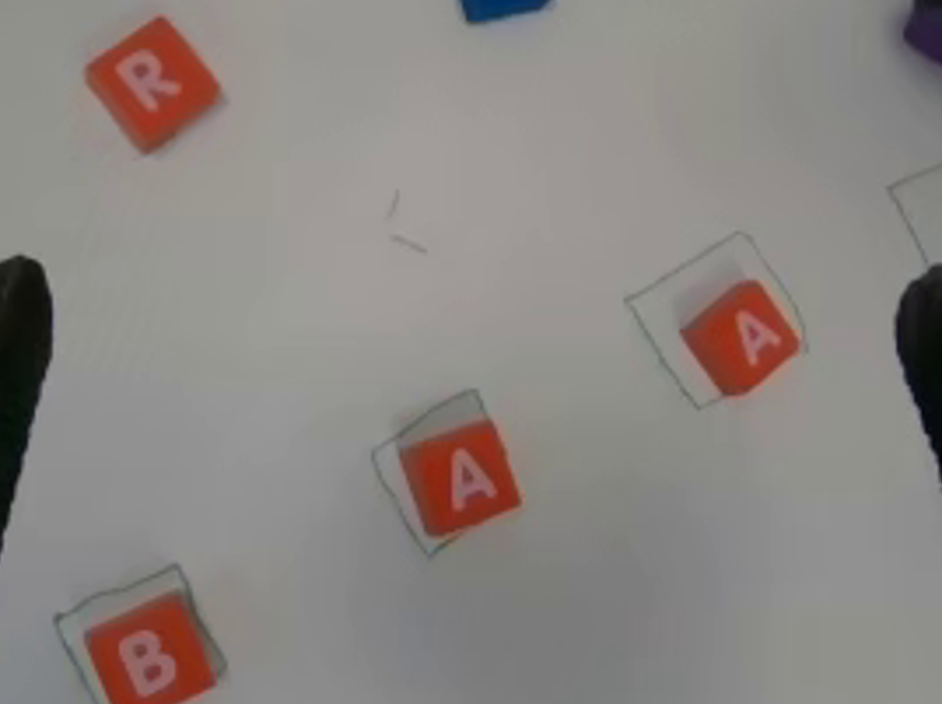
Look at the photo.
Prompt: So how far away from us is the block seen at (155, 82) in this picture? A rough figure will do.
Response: approx. 14 inches

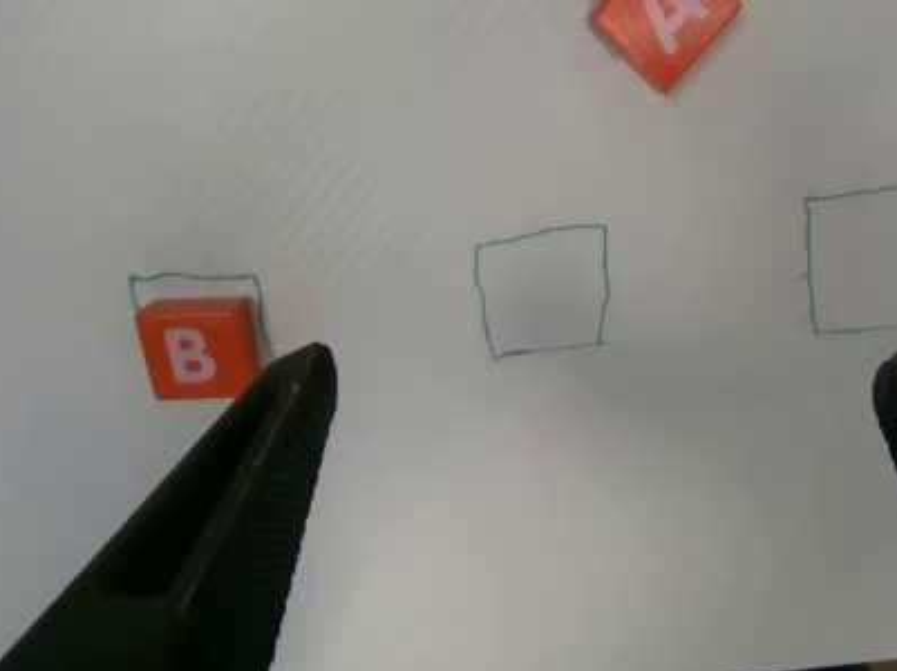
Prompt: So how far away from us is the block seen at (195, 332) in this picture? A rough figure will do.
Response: approx. 9 inches

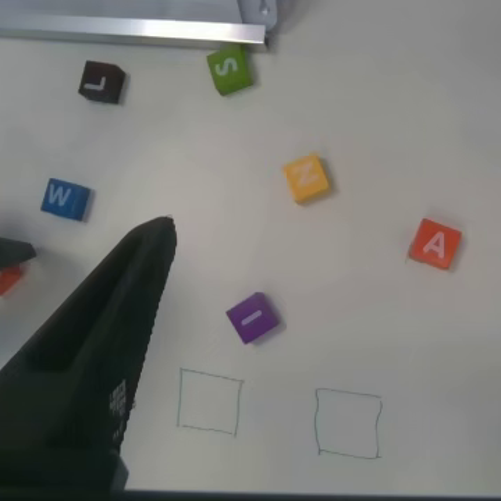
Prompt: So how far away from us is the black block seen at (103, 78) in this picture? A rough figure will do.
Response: approx. 15 inches

